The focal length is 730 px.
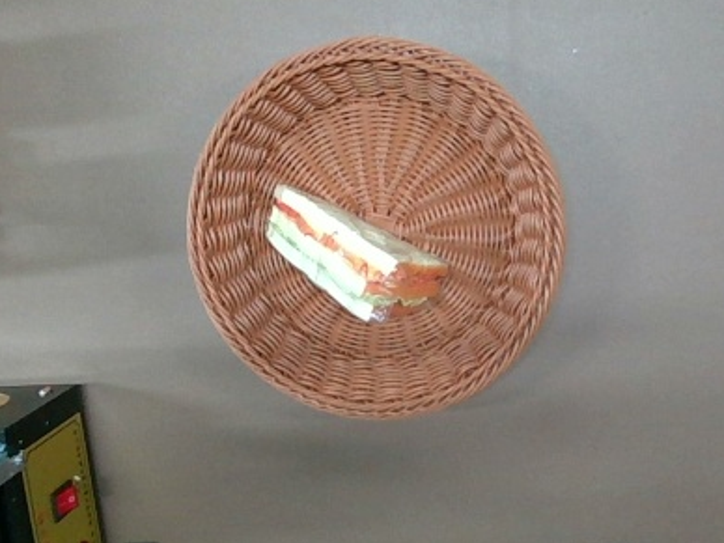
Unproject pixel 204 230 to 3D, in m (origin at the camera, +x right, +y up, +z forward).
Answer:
(-0.122, 0.031, 0.588)

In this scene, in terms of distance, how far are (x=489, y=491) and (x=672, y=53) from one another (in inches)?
15.98

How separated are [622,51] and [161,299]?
43.9 cm

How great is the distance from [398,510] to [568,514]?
0.515 ft

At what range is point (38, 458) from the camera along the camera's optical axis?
587 millimetres

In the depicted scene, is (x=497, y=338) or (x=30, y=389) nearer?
(x=497, y=338)

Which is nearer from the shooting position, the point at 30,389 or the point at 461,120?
the point at 461,120

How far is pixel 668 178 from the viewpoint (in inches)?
22.97

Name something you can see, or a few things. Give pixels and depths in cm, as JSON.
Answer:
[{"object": "sandwich", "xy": [353, 256], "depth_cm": 51.8}, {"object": "basket", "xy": [469, 146], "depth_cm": 58.9}]

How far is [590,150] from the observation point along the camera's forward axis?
58.8 centimetres

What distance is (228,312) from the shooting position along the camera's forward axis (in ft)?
1.96

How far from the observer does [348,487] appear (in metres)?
0.66

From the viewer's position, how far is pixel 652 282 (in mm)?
598

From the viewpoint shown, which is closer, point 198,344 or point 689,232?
point 689,232

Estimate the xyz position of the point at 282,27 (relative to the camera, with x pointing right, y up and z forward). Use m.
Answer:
(-0.062, 0.195, 0.604)

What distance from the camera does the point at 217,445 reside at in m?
0.67

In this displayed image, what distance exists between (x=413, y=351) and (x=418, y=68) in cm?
22.8

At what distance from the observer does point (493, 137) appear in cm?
57.1
